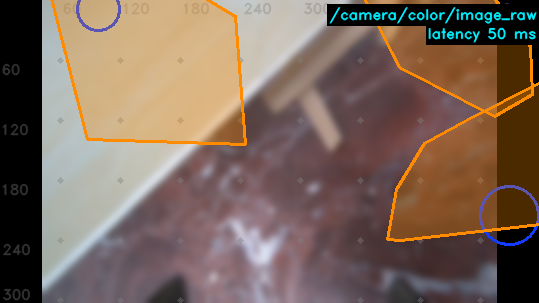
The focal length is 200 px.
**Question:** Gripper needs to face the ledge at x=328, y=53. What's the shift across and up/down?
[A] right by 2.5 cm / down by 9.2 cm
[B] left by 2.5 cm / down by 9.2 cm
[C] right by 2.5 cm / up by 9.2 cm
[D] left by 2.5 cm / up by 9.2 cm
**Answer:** C

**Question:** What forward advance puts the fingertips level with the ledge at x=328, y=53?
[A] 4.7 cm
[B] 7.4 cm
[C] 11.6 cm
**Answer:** B

